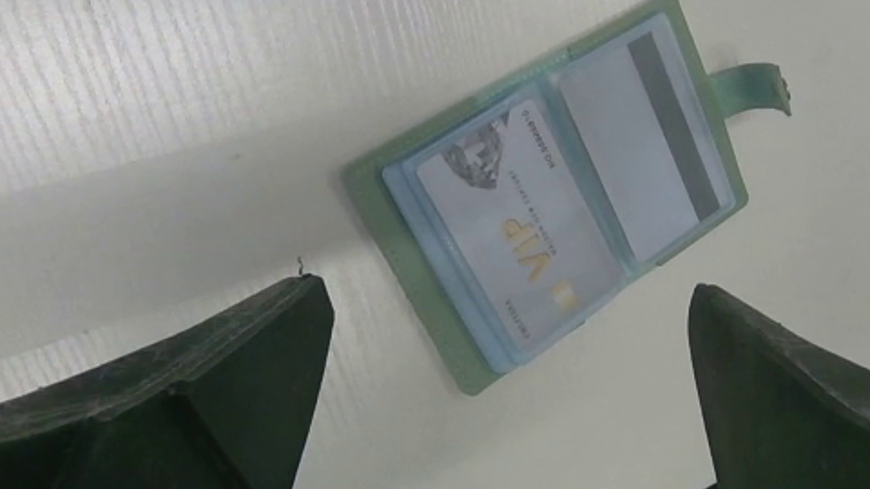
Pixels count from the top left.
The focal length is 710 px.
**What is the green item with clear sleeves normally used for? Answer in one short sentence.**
It is normally used to hold and carry cards.

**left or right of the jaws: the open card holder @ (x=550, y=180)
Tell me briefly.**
Right!

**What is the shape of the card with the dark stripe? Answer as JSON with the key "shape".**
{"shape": "rectangle"}

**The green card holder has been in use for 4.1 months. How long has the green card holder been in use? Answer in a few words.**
4.1 months

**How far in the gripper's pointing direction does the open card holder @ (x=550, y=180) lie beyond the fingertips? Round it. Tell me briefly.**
Around 11 cm forward.

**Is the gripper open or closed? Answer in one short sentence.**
The gripper is open.

